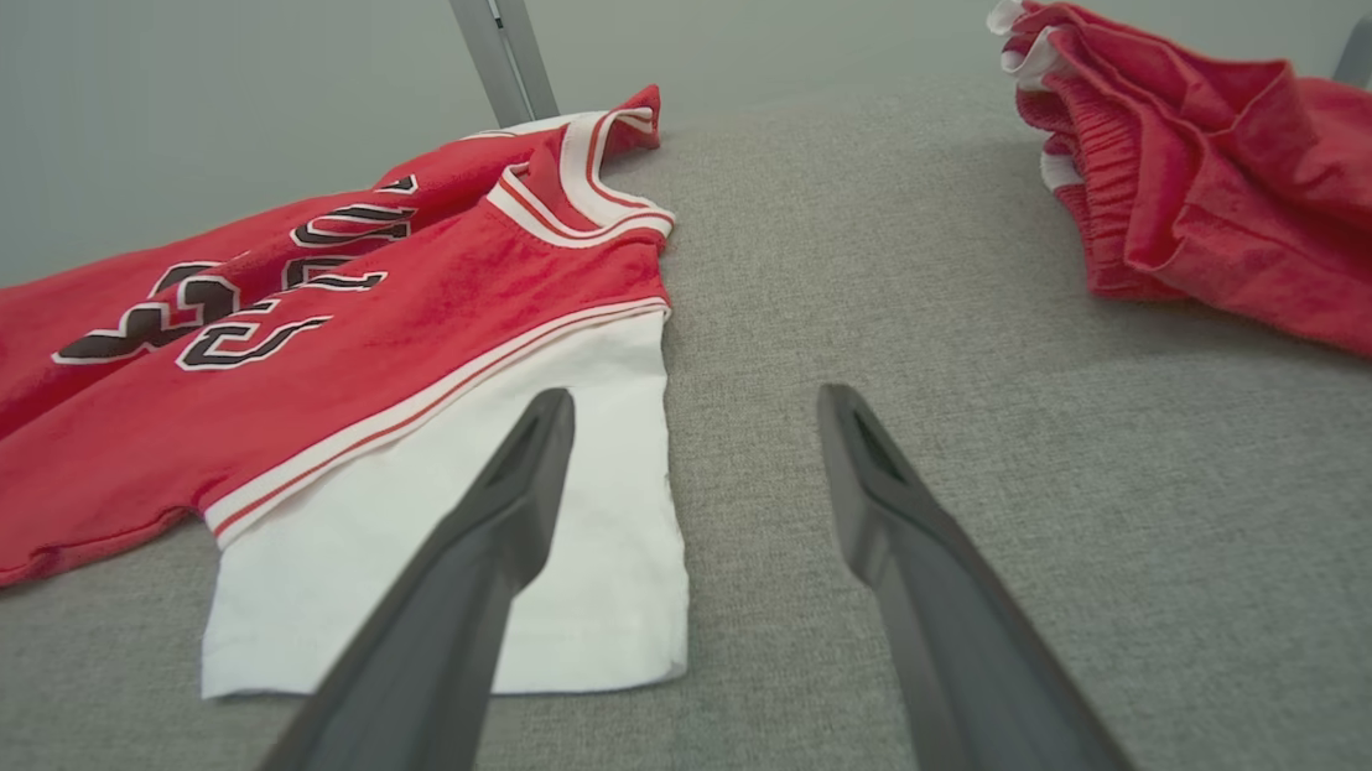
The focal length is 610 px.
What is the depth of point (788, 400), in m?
0.19
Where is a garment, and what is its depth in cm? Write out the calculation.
Pixel: (1253, 186)
Opposite edges: (1202, 301), (1258, 62)
Apparent size = sqrt((1258 - 1202)**2 + (301 - 62)**2) = 245 px
Physical size ~ 6.2 cm
Distance from the camera = focal length * physical size / apparent size = 610 * 6.2 / 245 = 15.4 cm
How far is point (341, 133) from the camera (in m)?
0.72
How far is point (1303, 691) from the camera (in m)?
0.12
